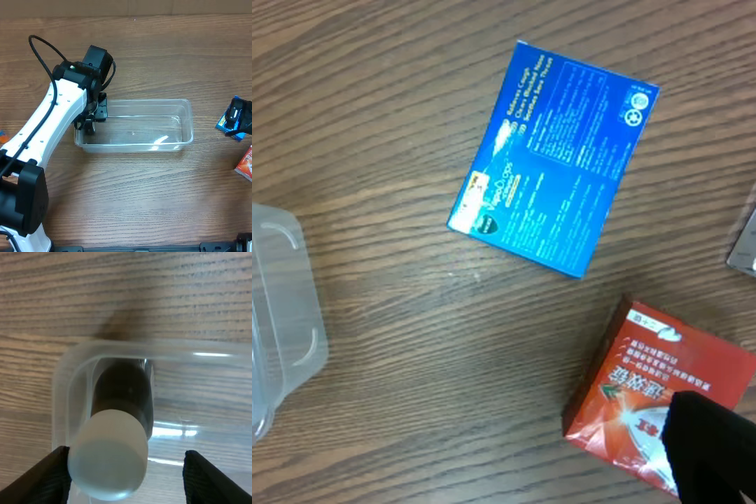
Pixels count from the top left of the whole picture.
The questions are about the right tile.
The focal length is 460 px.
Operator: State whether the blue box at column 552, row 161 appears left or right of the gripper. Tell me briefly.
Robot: Hmm, right.
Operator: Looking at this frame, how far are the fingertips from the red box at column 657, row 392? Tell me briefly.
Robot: 19.0 centimetres in a straight line.
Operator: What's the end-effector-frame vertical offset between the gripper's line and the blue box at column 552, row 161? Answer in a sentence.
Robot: Shift 1.1 centimetres up to line up.
